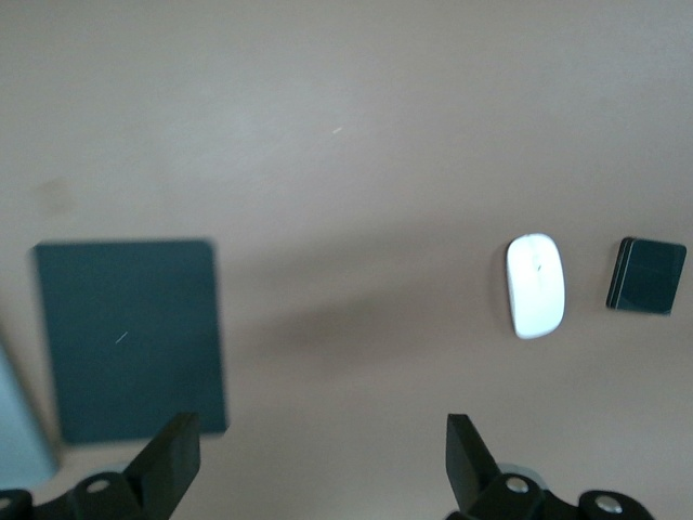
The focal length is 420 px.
How far from the camera would you say the spot at [62, 36] is (cm)? Number only.
35.6
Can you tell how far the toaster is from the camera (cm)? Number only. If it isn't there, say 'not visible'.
not visible
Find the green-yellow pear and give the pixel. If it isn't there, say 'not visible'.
not visible
From where this photo was taken, how far away is the spot at [53, 205] (cm)? Number only.
37.7
At which pixel can you see a mouse, and how far away, in cm? If it isn't there, say 'not visible'.
[536, 285], 45.4 cm
